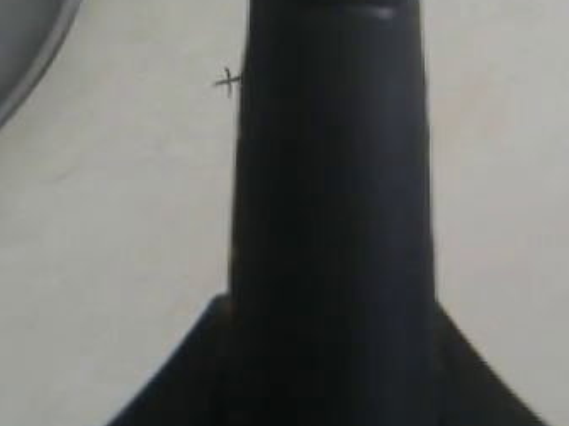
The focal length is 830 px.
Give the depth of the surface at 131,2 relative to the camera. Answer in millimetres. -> It's roughly 265 mm from the lens.
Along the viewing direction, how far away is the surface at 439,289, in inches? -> I'd estimate 10.6 in.
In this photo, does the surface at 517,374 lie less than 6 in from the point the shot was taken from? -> No.
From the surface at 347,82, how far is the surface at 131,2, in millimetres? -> I get 201 mm.
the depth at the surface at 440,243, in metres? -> The camera is 0.270 m from the surface at 440,243.
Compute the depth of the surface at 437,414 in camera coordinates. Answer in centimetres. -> Roughly 8.5 cm.
